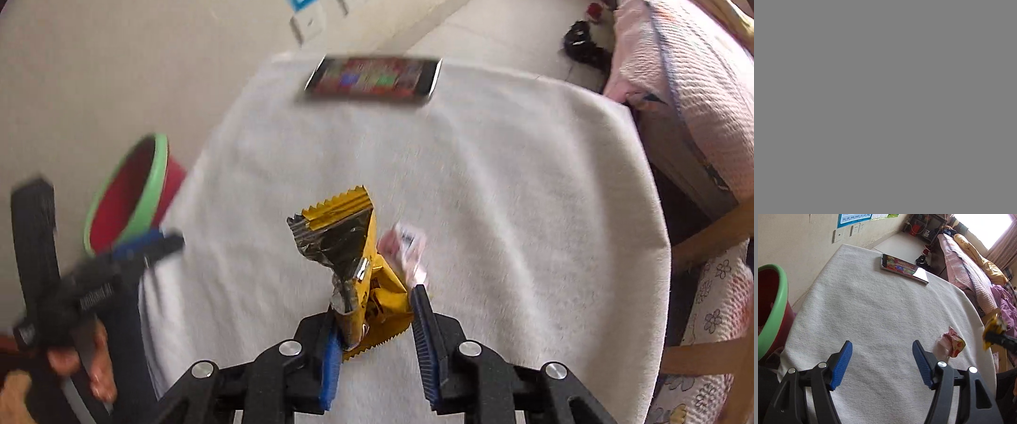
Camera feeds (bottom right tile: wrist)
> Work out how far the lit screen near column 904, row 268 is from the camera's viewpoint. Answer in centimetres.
The camera is 31.4 centimetres from the lit screen near column 904, row 268.
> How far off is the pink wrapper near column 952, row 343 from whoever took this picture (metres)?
Looks like 0.222 metres.
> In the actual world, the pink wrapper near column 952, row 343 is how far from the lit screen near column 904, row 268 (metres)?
The distance is about 0.244 metres.
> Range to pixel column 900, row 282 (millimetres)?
The depth is 292 millimetres.
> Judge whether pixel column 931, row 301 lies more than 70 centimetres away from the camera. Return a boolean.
False
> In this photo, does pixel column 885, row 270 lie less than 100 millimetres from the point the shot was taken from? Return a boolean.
False
